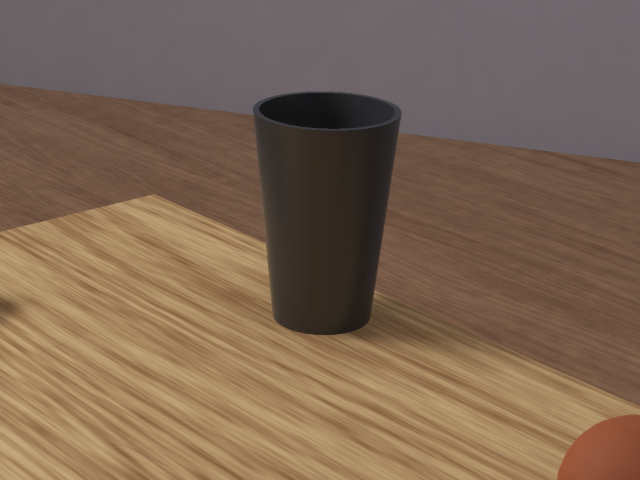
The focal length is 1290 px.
Distance of the cup at [324, 204] from the lens? -> 2.0 feet
Which is at less depth: the point at [474, 223] or the point at [407, 90]? -> the point at [474, 223]
Report the depth value at the point at [311, 269]. -> 2.1 feet
